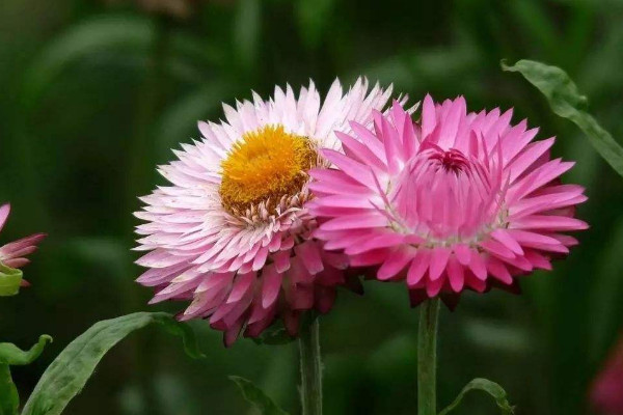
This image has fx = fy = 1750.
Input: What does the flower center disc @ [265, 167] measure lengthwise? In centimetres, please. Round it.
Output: 2 centimeters
